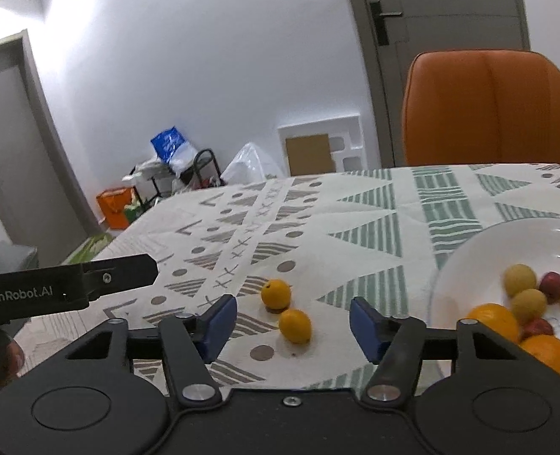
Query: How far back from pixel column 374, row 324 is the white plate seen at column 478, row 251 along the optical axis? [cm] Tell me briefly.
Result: 11 cm more distance.
